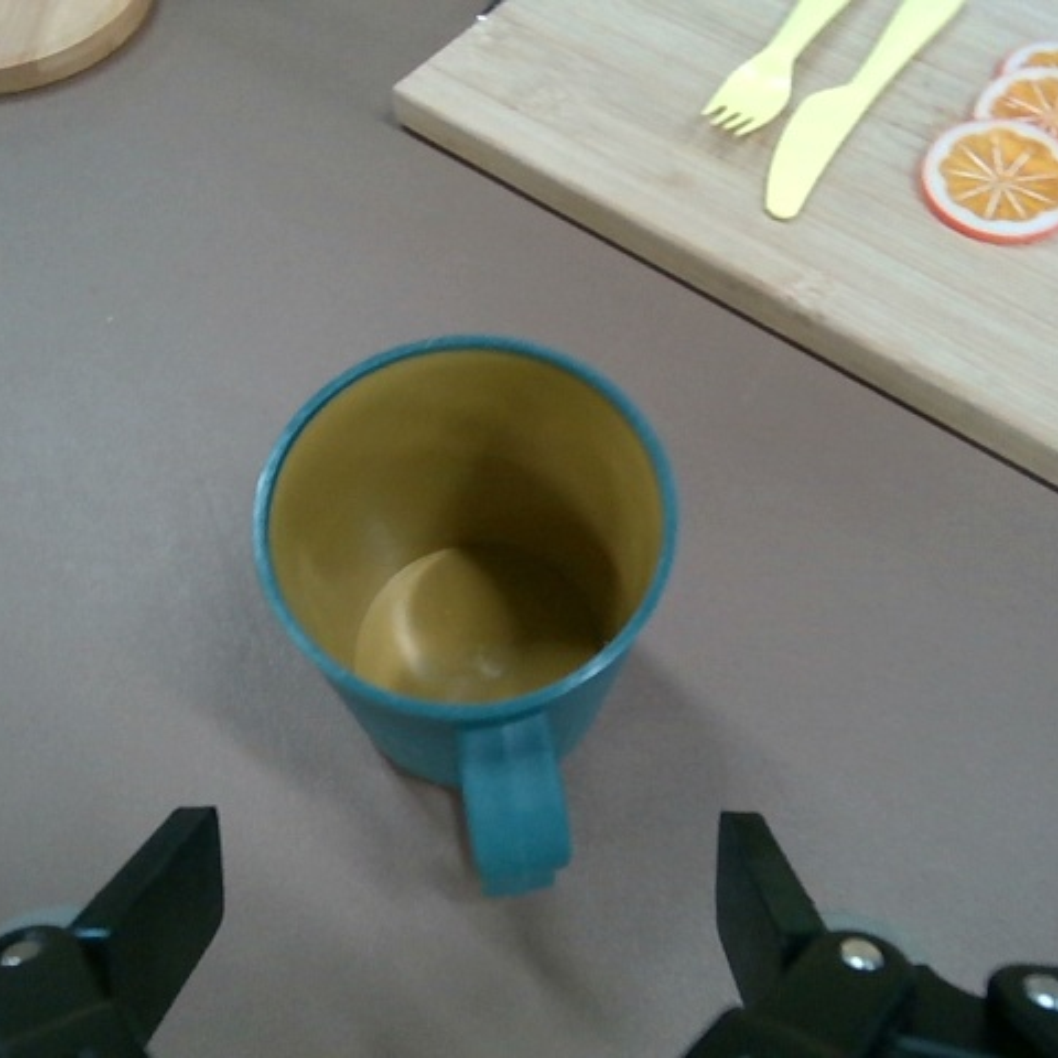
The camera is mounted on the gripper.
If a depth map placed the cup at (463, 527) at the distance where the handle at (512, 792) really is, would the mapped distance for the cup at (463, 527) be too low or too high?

Too low

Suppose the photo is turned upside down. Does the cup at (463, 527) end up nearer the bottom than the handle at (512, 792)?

Yes

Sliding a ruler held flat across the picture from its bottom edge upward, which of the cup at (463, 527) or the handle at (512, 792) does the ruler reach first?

The handle

